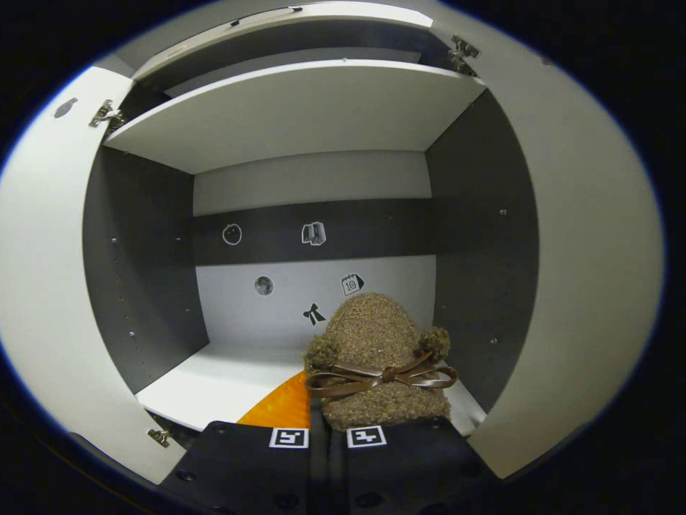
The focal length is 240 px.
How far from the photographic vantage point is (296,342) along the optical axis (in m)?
0.423

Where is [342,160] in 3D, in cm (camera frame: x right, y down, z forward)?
(0.3, -20.9, 39.7)

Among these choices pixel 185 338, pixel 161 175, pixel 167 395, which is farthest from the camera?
pixel 185 338

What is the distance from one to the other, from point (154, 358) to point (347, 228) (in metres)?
0.438

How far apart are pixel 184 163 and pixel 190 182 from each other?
69 millimetres

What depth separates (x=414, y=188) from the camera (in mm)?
400

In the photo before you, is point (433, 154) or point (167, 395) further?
point (433, 154)

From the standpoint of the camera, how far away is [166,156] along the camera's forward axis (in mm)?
274

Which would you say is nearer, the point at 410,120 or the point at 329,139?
the point at 410,120

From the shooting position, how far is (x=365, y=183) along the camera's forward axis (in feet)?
1.312

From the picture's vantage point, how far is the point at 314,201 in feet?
1.316

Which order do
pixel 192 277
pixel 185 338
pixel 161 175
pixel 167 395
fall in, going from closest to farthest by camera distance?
1. pixel 167 395
2. pixel 161 175
3. pixel 185 338
4. pixel 192 277

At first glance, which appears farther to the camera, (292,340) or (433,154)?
(292,340)

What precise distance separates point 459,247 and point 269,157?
1.276 feet

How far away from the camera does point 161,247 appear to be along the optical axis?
30.9 cm

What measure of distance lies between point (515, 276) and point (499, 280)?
0.096ft

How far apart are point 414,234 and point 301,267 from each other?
0.722 ft

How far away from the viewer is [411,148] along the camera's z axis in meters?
0.383

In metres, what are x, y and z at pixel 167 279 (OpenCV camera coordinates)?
(-0.315, 0.043, 0.319)

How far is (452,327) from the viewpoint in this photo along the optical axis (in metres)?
0.332

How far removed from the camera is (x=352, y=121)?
0.287 m

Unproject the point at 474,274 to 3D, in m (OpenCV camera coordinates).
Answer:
(0.183, 0.025, 0.277)

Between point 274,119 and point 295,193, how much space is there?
168mm
